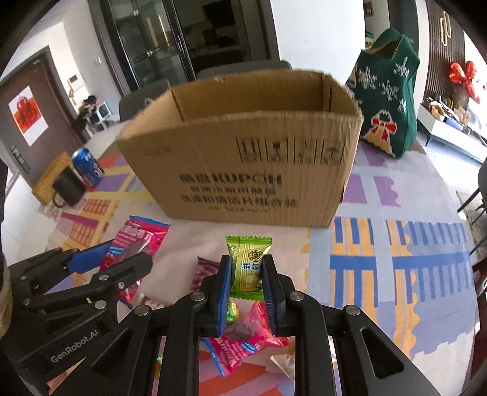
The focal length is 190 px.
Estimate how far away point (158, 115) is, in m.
0.218
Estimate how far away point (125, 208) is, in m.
0.311
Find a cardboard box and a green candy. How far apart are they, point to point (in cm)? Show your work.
Cardboard box: at (243, 170), depth ~ 16.1 cm
Green candy: at (247, 267), depth ~ 11.2 cm
Gap across the image ~ 7.0 cm
Depth gap = 16.1 - 11.2 = 4.9 cm
Distance = sqrt(gap across the image**2 + depth gap**2) = sqrt(7.0**2 + 4.9**2) = 8.5 cm
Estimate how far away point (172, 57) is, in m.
2.082
